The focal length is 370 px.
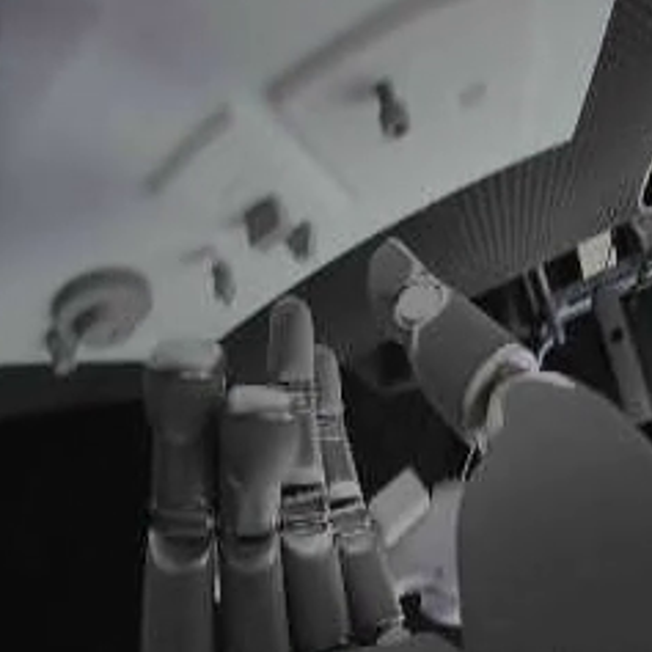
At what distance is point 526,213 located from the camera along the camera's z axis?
0.37m

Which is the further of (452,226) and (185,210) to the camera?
(452,226)

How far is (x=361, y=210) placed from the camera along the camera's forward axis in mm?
259

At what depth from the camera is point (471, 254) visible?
1.440ft

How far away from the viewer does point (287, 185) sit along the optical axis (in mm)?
204

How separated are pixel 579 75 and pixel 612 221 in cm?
38.4

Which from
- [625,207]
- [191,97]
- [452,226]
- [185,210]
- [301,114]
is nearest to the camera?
[191,97]

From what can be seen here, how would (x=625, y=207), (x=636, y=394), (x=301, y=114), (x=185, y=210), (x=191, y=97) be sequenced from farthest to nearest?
(x=636, y=394), (x=625, y=207), (x=185, y=210), (x=301, y=114), (x=191, y=97)

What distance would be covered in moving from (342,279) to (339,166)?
0.17 m

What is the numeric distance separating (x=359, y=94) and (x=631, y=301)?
1159 mm

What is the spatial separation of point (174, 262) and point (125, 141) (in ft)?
0.30

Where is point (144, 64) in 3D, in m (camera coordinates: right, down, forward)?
(-0.064, -0.072, 0.114)

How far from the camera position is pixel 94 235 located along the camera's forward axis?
17.0 centimetres

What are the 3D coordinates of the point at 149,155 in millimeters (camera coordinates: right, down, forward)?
(-75, -59, 149)

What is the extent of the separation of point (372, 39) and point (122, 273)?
162 millimetres

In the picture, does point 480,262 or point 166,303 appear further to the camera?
point 480,262

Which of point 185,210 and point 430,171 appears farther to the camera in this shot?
point 430,171

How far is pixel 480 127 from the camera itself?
20.5cm

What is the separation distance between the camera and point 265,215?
19.6cm

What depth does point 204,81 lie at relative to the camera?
0.428 feet

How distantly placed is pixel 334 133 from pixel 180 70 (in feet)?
0.26

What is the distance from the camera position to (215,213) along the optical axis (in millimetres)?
201

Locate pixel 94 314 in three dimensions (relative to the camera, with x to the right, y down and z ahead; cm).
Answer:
(-13.7, -1.1, 20.4)
